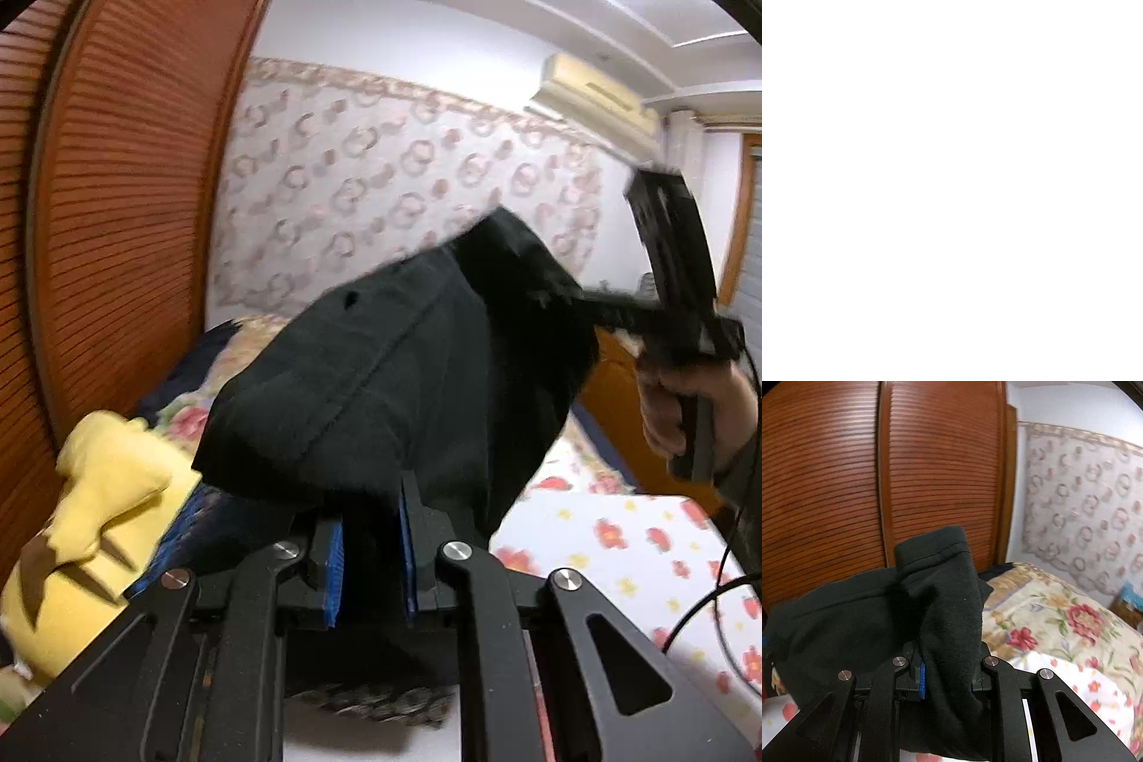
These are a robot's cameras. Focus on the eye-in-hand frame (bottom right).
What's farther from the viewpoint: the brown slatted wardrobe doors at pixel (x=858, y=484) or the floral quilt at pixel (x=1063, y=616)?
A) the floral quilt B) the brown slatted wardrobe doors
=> A)
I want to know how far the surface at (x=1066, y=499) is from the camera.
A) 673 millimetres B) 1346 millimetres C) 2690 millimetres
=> B)
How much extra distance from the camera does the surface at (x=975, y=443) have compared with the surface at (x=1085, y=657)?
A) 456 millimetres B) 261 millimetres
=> B)
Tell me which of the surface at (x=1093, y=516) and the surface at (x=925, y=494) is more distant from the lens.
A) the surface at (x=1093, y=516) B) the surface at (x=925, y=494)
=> A)
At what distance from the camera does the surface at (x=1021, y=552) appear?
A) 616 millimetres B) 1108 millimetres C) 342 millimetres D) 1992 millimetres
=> D)
